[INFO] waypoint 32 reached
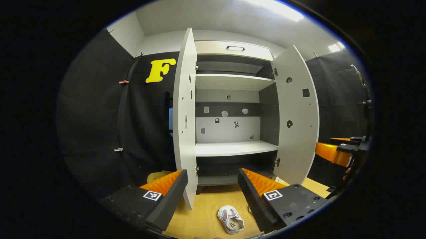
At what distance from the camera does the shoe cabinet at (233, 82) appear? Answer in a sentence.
The picture puts the shoe cabinet at (233, 82) at a depth of 26.3 inches.
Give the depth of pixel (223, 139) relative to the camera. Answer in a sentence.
The camera sees pixel (223, 139) at a depth of 31.1 inches.
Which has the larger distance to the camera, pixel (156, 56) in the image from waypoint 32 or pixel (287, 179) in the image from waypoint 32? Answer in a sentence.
Of pixel (156, 56) in the image from waypoint 32 and pixel (287, 179) in the image from waypoint 32, the one with the larger depth is pixel (156, 56) in the image from waypoint 32.
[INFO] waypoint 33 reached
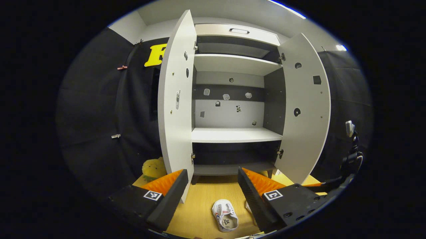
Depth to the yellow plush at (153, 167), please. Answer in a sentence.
From the lens, the yellow plush at (153, 167) is about 18.8 inches away.
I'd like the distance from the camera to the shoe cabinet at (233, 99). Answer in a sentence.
From the viewpoint of this photo, the shoe cabinet at (233, 99) is 28.7 inches away.
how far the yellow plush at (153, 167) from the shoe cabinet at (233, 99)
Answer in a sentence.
The distance separating the yellow plush at (153, 167) and the shoe cabinet at (233, 99) is roughly 28.2 inches.
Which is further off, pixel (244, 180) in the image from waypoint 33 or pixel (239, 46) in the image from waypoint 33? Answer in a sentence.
Between pixel (244, 180) in the image from waypoint 33 and pixel (239, 46) in the image from waypoint 33, the more distant from the lens is pixel (239, 46) in the image from waypoint 33.
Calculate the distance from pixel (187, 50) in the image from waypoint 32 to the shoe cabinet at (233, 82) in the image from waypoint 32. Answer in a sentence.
As the crow flies, pixel (187, 50) in the image from waypoint 32 to the shoe cabinet at (233, 82) in the image from waypoint 32 is 17.7 inches.
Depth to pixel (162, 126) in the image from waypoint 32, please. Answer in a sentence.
The distance from the camera to pixel (162, 126) in the image from waypoint 32 is 32.7 inches.
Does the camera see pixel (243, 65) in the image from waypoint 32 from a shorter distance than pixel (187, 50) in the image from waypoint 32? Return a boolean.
false
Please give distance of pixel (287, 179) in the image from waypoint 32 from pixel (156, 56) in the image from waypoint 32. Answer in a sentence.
The direct distance between pixel (287, 179) in the image from waypoint 32 and pixel (156, 56) in the image from waypoint 32 works out to 64.4 inches.
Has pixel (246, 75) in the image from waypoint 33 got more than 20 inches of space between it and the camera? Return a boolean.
true
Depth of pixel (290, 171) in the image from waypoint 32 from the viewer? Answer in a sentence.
Seen from the camera, pixel (290, 171) in the image from waypoint 32 lies at a depth of 13.9 inches.
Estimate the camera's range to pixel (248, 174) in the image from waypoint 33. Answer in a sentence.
Pixel (248, 174) in the image from waypoint 33 is at a depth of 4.6 inches.
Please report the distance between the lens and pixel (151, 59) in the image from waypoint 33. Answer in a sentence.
The z-distance from the camera to pixel (151, 59) in the image from waypoint 33 is 28.6 inches.
